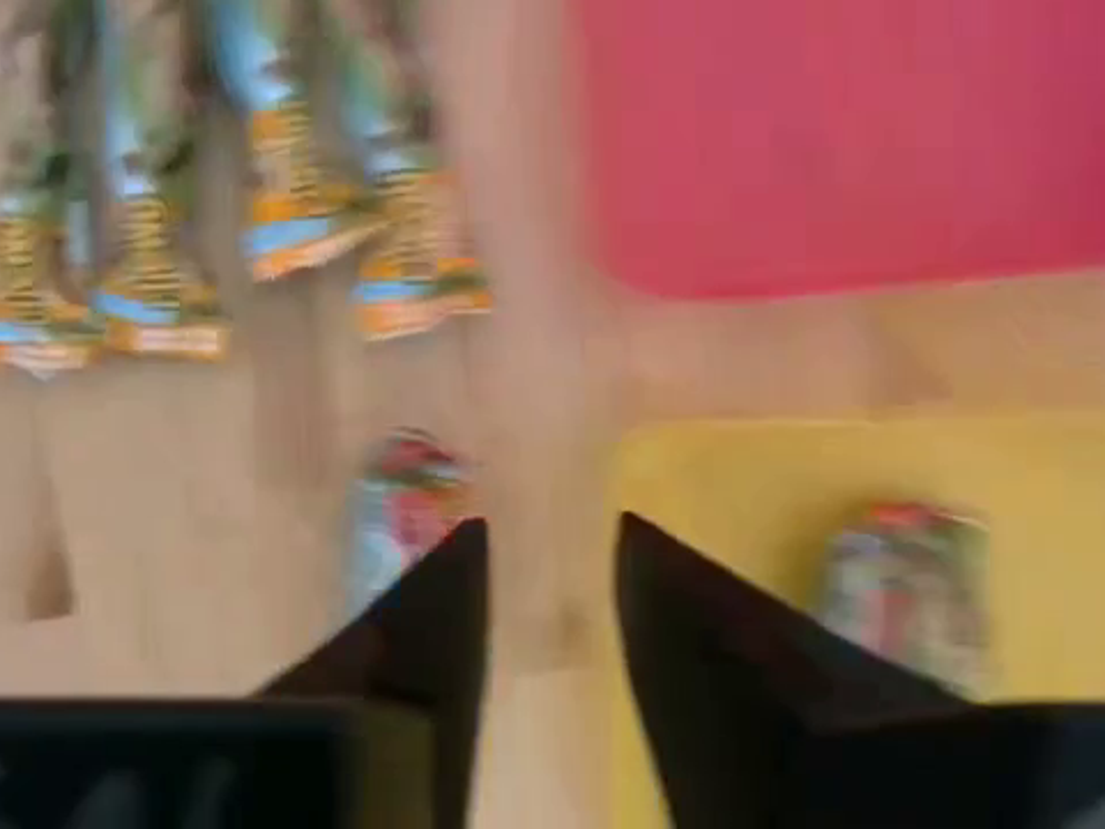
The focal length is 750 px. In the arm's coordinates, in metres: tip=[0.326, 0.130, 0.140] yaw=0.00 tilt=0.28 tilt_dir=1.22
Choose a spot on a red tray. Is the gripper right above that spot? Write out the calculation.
Red tray: pixel (846, 146)
Going straight down, the gripper lands at: (468, 429)
Error right in the picture ~ 0.133 m
Error up in the picture ~ 0.098 m
Picture right, in the arm's axes = (cos(yaw), sin(yaw)) = (cos(0.00), sin(0.00)) = (1.000, 0.000)
Picture up, in the arm's axes = (-sin(yaw), cos(yaw)) = (0.000, 1.000)
Move = error right * picture right + error up * picture up = 0.133 * (1.000, 0.000) + 0.098 * (0.000, 1.000) = (0.133, 0.098) m
New position = tip + move = (0.326, 0.130) + (0.133, 0.098) = (0.459, 0.228) m
Length of the move = sqrt(0.133**2 + 0.098**2) = 0.165 m
Lined up (within 0.02 m)? 0.165 >= 0.02, so no
